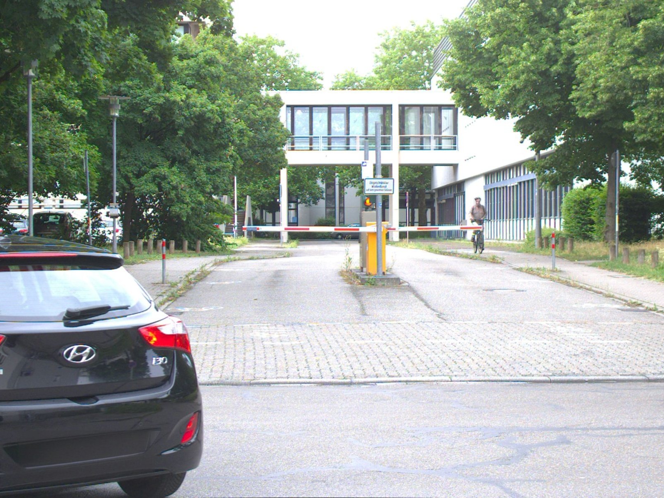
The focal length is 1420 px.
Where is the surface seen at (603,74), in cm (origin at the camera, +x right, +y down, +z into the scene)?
(692, -443, 3639)

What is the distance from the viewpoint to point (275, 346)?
56.2 ft

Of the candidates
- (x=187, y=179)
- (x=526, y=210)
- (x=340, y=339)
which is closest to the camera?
(x=340, y=339)

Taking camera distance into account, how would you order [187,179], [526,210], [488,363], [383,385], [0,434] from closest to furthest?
[0,434]
[383,385]
[488,363]
[187,179]
[526,210]

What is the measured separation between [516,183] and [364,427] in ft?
215

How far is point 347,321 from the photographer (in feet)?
65.6

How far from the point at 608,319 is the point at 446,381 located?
684 cm

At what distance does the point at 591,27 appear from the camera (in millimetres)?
34330

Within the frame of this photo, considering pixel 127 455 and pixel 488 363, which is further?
pixel 488 363

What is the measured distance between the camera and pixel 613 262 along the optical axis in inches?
1387

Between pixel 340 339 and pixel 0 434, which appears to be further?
pixel 340 339

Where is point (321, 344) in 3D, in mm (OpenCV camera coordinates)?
(-122, 1151, 17250)

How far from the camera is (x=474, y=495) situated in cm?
798

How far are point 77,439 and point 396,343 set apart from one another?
36.3 feet

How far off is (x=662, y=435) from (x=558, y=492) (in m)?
2.59

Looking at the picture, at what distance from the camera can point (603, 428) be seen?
424 inches

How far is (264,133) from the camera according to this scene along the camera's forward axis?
50010 millimetres

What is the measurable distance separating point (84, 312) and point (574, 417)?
5.46 meters

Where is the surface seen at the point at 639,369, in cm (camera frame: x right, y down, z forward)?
(325, 127, 1511)

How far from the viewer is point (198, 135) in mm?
48036

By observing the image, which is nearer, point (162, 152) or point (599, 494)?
point (599, 494)

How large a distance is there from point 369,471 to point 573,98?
33721mm

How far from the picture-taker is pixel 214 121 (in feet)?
156
